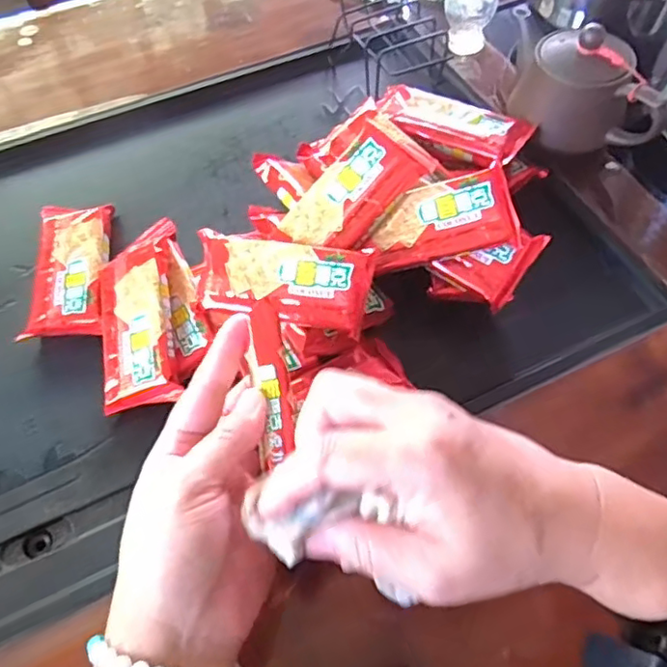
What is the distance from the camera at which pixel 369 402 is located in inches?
10.49

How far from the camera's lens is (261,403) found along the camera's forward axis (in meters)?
0.293

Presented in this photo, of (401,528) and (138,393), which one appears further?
(138,393)

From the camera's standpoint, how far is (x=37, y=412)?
1.333 feet

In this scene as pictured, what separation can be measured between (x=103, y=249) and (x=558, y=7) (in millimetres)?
462

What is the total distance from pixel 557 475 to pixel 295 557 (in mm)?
118

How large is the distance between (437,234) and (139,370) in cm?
21.1

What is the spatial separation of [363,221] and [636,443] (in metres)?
0.214

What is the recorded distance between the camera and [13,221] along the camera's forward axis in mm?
484

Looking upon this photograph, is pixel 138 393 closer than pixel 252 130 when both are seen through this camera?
Yes

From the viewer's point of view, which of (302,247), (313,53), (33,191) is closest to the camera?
(302,247)

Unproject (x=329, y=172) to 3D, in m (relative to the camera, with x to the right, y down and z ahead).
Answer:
(-0.003, -0.108, 0.401)

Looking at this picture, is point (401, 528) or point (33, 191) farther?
point (33, 191)

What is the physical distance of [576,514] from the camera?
0.841 feet

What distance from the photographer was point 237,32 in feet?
1.995

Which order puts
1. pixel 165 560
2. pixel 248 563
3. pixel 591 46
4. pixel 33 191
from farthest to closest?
pixel 33 191 > pixel 591 46 > pixel 248 563 > pixel 165 560

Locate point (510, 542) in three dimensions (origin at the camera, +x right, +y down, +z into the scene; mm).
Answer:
(68, 81, 243)

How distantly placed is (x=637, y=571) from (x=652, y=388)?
0.571ft

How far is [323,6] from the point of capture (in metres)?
0.621

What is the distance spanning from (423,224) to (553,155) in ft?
0.517

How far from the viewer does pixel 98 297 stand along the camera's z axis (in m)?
0.421

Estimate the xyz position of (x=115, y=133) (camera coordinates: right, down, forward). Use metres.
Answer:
(-0.196, -0.180, 0.533)

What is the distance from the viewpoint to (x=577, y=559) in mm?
253
